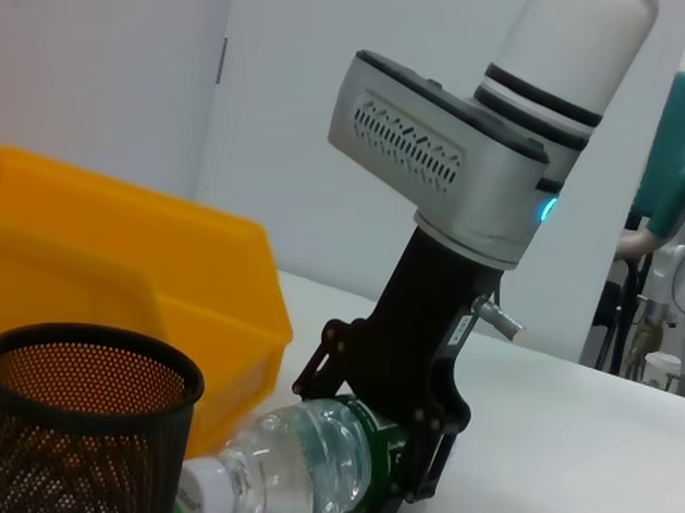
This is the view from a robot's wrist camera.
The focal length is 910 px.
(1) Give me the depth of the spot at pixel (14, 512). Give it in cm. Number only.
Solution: 32.1
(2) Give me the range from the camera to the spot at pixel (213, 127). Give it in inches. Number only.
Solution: 34.3
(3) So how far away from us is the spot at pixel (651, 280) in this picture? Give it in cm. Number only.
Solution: 222.6
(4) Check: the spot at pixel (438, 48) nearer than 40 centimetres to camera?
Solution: no
